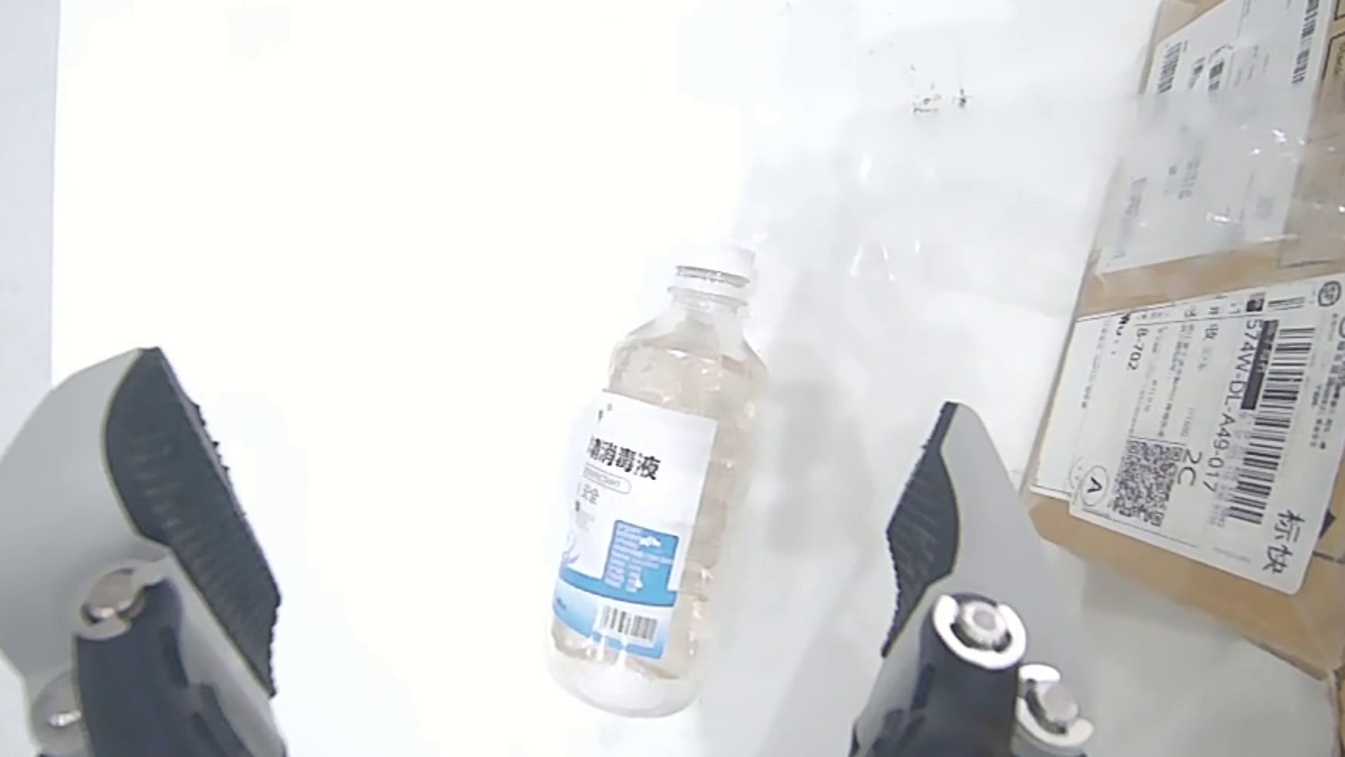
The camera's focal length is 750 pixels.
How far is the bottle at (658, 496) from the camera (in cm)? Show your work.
True span ≈ 18.0 cm
Endpoints: (609, 709), (717, 245)
Span in the image = √((717 − 609)² + (709 − 245)²) = 476 px
Depth = focal length × true span / span in the image = 750 × 18.0 / 476 = 28.4 cm
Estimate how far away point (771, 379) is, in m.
0.332
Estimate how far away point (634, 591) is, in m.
0.267
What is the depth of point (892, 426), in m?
0.325
